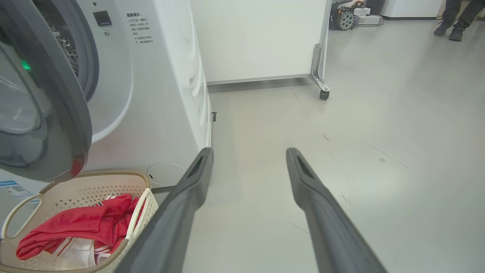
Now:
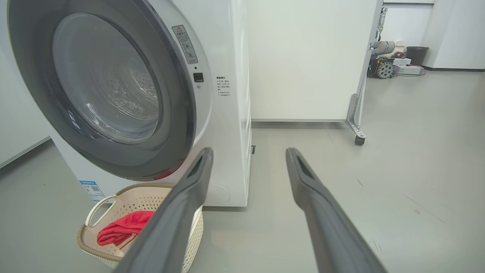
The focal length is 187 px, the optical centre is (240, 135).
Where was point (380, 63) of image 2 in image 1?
[341, 13]
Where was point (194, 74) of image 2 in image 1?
[96, 14]
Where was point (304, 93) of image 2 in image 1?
[264, 46]
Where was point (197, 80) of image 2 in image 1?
[102, 23]
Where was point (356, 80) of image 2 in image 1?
[319, 29]
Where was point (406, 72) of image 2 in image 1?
[366, 23]
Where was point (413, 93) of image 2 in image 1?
[373, 43]
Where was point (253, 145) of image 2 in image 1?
[213, 112]
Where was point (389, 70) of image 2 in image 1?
[350, 21]
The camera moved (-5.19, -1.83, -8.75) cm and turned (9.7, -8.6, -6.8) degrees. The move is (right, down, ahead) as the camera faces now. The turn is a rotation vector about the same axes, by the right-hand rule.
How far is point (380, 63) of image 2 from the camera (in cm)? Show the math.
Same point in image 1: (341, 13)
Lens distortion: small
Without the rotation = (341, 13) rotated by (-9.7, 8.6, 6.8) degrees = (382, 59)
Parallax in y = 59 - 63 = -4 px, too small to triangulate
Depth ≈ 203.7 cm
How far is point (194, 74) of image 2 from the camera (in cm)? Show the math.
Same point in image 1: (96, 14)
Lens distortion: too large to triangulate
Depth ≈ 41.8 cm
